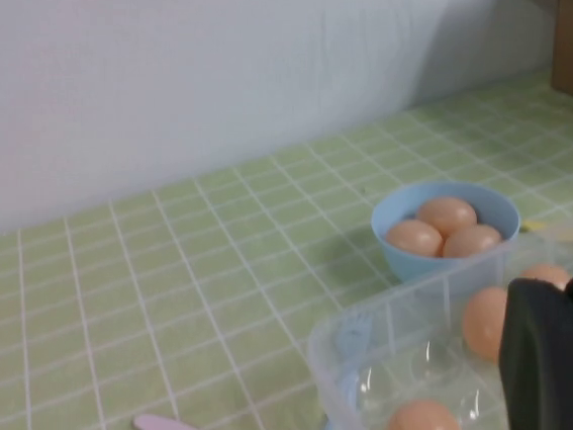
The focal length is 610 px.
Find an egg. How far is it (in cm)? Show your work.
Location: (450, 215)
Edges: (428, 223), (469, 204)
Size in the image = √((469 - 428)² + (223 - 204)²) = 45 px
Real size ≈ 4.2 cm
Distance = focal length · real size / size in the image = 610 · 4.2 / 45 = 56.9 cm
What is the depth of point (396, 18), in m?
0.806
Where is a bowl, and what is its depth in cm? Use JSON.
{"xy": [497, 211], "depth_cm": 54.1}
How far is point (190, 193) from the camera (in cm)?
73.1
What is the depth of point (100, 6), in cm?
63.4
